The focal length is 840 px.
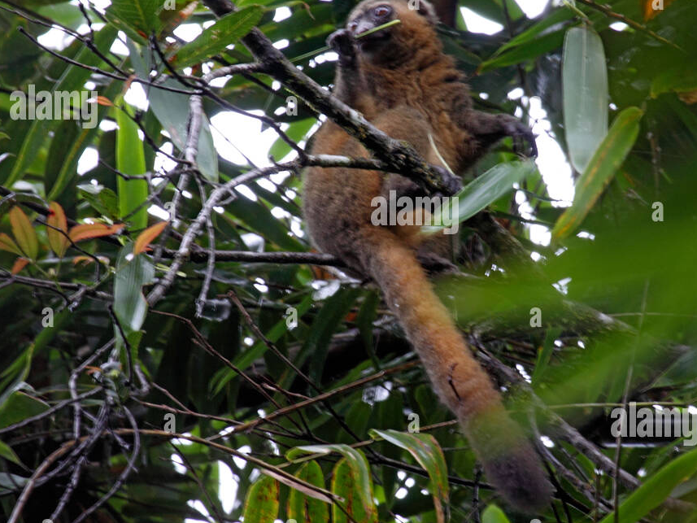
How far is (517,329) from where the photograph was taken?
2.95 meters

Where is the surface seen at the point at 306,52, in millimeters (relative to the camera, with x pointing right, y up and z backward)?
(-193, 966, -3881)

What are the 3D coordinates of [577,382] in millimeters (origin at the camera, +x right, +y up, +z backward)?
(331, -175, -1188)

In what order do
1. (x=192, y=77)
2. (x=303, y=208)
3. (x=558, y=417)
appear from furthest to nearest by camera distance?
(x=303, y=208) → (x=558, y=417) → (x=192, y=77)

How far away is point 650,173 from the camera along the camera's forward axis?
3.20 metres

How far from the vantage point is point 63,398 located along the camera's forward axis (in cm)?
379

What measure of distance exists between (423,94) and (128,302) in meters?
2.33

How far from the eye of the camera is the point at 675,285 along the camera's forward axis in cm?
104

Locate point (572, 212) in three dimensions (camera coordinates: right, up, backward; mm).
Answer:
(337, 73, -1235)

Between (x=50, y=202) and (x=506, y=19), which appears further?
(x=506, y=19)

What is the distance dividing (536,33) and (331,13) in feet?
5.97

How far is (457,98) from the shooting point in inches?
156

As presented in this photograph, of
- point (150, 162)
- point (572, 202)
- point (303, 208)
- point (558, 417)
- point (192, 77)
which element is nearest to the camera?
point (572, 202)

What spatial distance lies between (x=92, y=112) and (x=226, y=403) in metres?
1.63

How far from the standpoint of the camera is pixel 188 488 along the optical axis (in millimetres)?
4244

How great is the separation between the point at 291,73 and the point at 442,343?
3.27 ft

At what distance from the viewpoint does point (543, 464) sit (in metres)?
2.37

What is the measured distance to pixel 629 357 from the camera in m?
1.37

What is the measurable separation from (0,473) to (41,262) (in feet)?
3.90

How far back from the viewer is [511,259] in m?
2.92

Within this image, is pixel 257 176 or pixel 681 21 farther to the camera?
pixel 257 176

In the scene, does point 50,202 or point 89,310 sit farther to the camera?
point 89,310

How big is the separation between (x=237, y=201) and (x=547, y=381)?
1.50 metres
